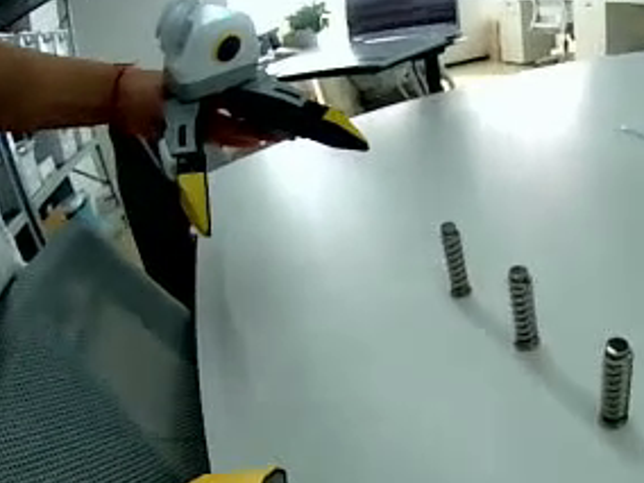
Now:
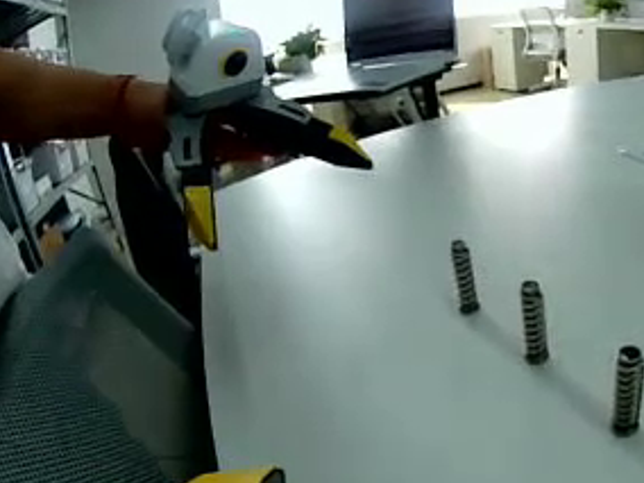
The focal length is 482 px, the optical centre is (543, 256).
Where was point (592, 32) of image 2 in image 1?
[601, 6]
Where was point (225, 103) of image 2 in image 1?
[219, 89]
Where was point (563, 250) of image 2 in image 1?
[558, 233]
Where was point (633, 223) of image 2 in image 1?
[633, 205]
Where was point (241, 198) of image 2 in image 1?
[235, 182]
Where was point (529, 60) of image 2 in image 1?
[536, 32]
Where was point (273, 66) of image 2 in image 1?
[277, 41]
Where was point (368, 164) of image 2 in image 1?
[363, 145]
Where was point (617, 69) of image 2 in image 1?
[625, 43]
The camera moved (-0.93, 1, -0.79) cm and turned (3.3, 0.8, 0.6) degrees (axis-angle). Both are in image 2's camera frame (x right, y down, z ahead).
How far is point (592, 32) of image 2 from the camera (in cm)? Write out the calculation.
In image 1: (601, 6)
Lens distortion: too large to triangulate
Depth ≈ 370.9 cm
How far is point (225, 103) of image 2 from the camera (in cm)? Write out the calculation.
In image 1: (219, 89)
Lens distortion: too large to triangulate
Depth ≈ 30.3 cm
